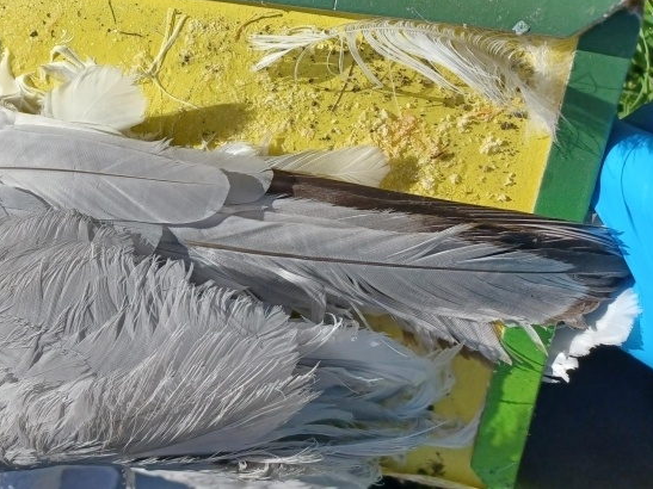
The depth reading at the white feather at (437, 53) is 36.9 cm.
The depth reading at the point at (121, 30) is 40.9 cm.
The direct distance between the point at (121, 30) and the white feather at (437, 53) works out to 12.5 cm.
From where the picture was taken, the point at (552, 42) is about 36.0 cm away.
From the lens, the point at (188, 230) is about 34.3 cm away.
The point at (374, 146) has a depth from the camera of 38.6 cm.
